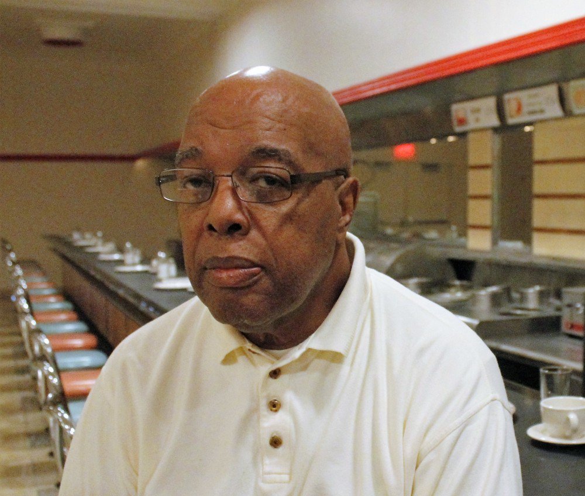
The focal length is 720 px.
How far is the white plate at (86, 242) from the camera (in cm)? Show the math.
Edge pixels: (73, 243), (96, 241)
Actual size ≈ 28.2 cm
Size in pixels = √((96 - 73)² + (243 - 241)²) = 23 px
Depth = focal length · actual size / size in pixels = 720 · 28.2 / 23 = 882.8 cm
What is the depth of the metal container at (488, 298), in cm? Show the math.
Edge pixels: (471, 302), (508, 294)
Actual size ≈ 22.0 cm
Size in pixels = √((508 - 471)² + (302 - 294)²) = 38 px
Depth = focal length · actual size / size in pixels = 720 · 22.0 / 38 = 416.8 cm
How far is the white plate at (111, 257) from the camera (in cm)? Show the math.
Edge pixels: (97, 258), (123, 256)
Actual size ≈ 24.2 cm
Size in pixels = √((123 - 97)² + (258 - 256)²) = 26 px
Depth = focal length · actual size / size in pixels = 720 · 24.2 / 26 = 670.2 cm
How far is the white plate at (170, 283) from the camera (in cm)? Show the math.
Edge pixels: (153, 283), (191, 284)
Actual size ≈ 23.1 cm
Size in pixels = √((191 - 153)² + (284 - 283)²) = 38 px
Depth = focal length · actual size / size in pixels = 720 · 23.1 / 38 = 437.7 cm
